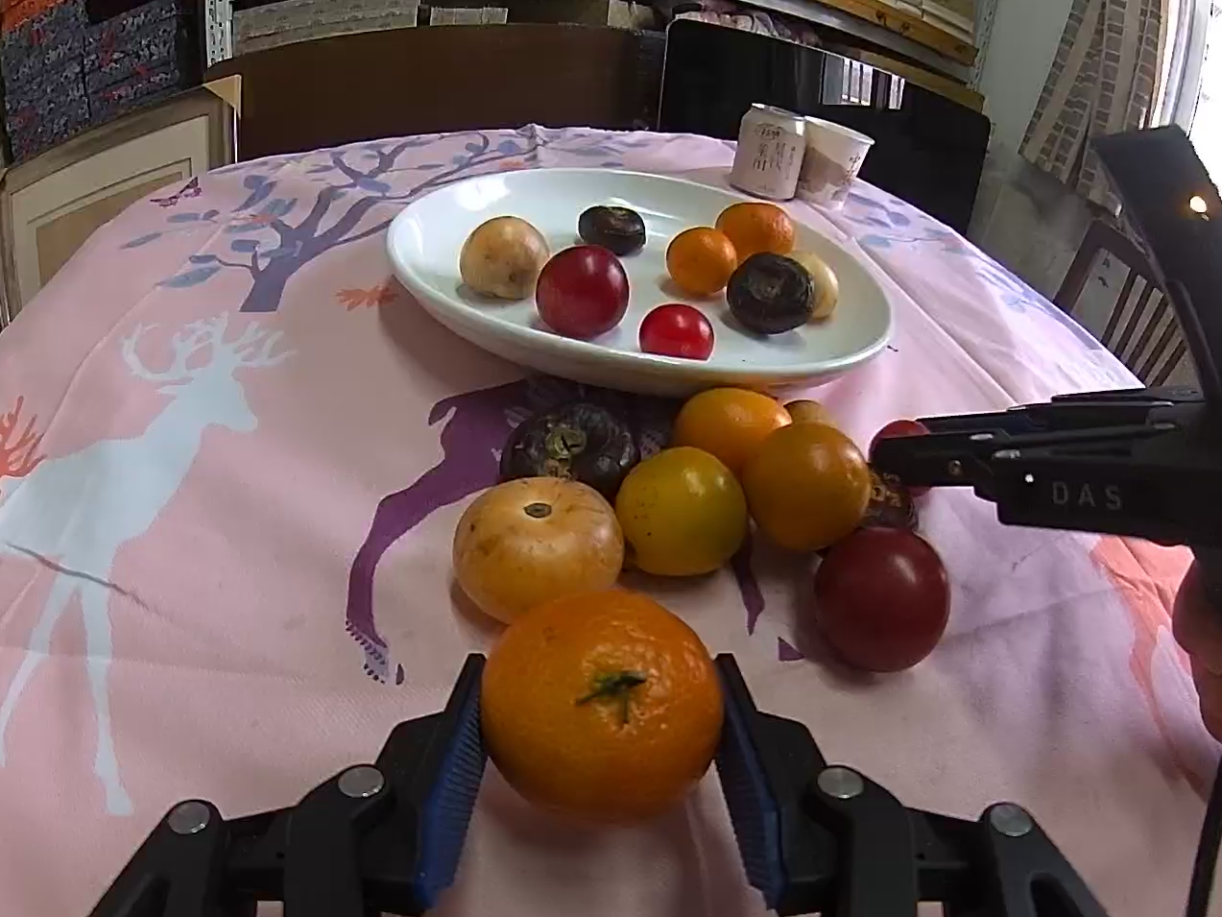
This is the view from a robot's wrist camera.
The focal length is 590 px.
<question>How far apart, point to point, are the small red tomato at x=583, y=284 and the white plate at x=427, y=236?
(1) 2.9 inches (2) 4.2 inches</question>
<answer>(2) 4.2 inches</answer>
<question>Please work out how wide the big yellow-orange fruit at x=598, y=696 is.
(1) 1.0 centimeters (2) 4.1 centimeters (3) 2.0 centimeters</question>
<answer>(2) 4.1 centimeters</answer>
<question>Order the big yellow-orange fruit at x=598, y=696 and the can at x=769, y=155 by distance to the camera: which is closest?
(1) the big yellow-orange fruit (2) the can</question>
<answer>(1) the big yellow-orange fruit</answer>
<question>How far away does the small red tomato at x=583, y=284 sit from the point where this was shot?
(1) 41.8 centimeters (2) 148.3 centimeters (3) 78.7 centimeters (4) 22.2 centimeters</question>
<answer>(4) 22.2 centimeters</answer>
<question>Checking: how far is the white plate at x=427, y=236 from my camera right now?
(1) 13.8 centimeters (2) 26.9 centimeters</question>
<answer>(2) 26.9 centimeters</answer>
